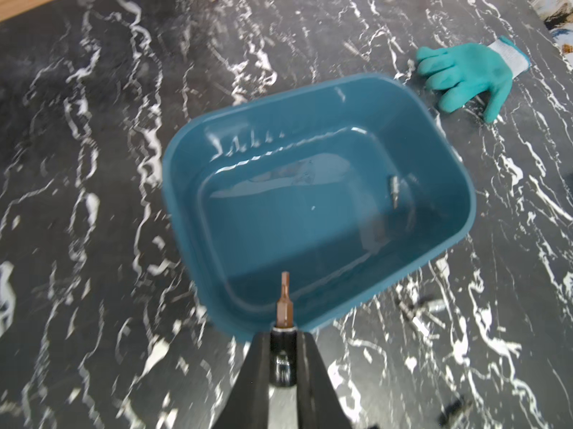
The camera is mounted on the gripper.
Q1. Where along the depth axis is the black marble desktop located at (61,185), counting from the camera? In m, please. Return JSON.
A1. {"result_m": 0.209}

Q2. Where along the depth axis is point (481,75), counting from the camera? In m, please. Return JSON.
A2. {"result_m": 0.342}

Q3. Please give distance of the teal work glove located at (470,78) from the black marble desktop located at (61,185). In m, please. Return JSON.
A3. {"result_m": 0.501}

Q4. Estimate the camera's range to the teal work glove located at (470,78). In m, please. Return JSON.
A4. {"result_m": 0.338}

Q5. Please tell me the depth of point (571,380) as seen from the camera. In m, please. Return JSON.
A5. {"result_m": 0.255}

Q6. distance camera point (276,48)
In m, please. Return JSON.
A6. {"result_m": 0.305}

